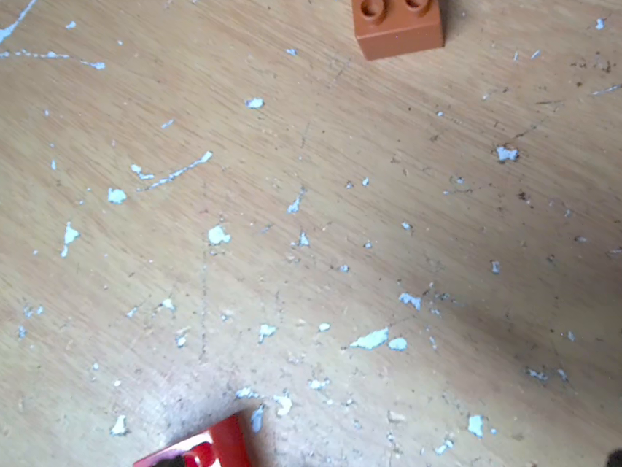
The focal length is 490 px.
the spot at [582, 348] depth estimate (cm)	16
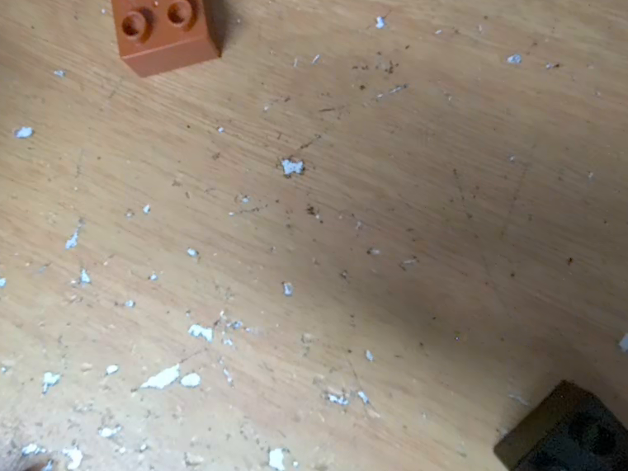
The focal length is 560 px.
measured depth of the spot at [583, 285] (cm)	19
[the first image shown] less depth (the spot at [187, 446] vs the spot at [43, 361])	spot at [187, 446]
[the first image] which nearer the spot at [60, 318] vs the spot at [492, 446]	spot at [492, 446]
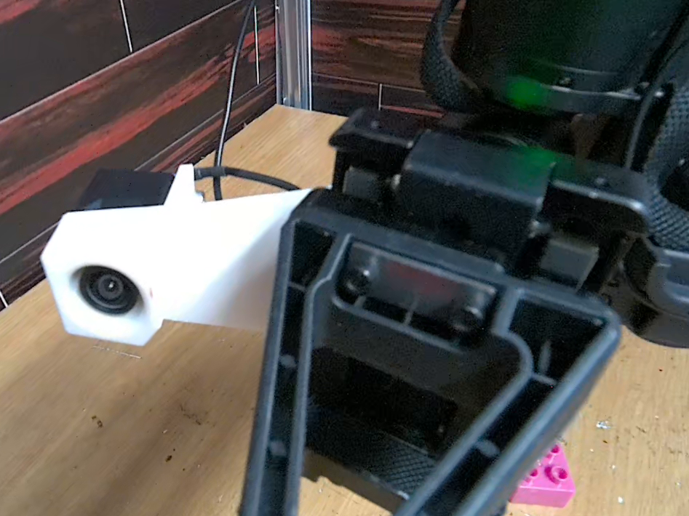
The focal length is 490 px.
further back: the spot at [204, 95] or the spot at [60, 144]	spot at [204, 95]
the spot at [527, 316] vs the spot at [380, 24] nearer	spot at [527, 316]
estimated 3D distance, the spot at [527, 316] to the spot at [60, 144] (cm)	46
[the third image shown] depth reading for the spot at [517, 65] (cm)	15
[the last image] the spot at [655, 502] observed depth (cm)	33
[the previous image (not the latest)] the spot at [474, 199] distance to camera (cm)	19
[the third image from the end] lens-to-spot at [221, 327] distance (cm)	20
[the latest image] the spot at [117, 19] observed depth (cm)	46
